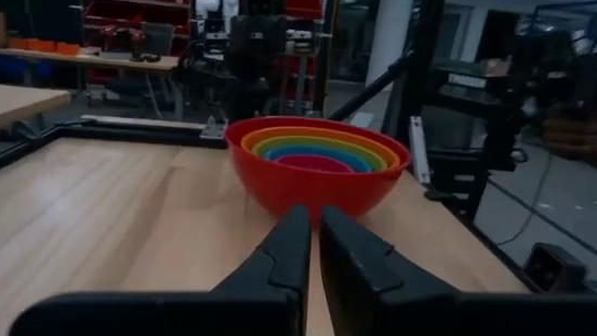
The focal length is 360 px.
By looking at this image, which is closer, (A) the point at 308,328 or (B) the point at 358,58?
(A) the point at 308,328

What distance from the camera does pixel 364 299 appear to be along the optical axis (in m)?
0.07

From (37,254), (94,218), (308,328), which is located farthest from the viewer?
(94,218)

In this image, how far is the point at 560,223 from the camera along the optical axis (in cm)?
257.0

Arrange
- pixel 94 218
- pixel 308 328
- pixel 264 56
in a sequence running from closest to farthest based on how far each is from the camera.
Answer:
1. pixel 308 328
2. pixel 94 218
3. pixel 264 56

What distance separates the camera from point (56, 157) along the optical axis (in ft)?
2.05

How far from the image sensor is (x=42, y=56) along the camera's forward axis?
2.34 m

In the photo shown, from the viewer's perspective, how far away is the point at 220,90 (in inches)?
27.02

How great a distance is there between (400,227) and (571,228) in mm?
2701

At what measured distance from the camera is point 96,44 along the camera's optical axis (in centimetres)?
286.2

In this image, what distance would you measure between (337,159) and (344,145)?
0.098ft

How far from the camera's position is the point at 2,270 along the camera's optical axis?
34.5 centimetres

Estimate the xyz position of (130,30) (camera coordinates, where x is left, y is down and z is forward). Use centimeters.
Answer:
(130.7, -107.2, 268.1)

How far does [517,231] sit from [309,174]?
2.51 m

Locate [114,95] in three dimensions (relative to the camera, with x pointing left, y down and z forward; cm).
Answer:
(182.2, -71.3, 341.8)

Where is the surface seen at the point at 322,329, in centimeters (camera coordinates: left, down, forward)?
(-2.1, 14.6, 32.3)

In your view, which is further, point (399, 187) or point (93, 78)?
point (93, 78)

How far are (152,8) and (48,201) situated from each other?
3.58 metres

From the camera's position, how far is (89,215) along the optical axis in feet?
1.50

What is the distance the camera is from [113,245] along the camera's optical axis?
40.2cm

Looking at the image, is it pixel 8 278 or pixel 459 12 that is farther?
pixel 459 12

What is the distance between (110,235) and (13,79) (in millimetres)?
3431

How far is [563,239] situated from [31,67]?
4.21 metres
